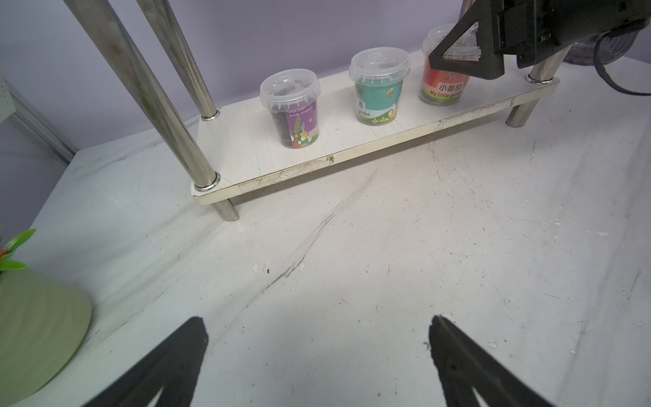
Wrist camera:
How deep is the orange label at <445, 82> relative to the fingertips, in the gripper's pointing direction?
Roughly 25.1 cm.
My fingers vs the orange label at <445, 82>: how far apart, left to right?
15.4 cm right.
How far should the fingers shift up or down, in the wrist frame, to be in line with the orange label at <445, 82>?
8.3 cm up.
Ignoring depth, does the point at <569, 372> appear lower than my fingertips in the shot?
Yes.
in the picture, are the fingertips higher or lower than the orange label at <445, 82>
Lower.
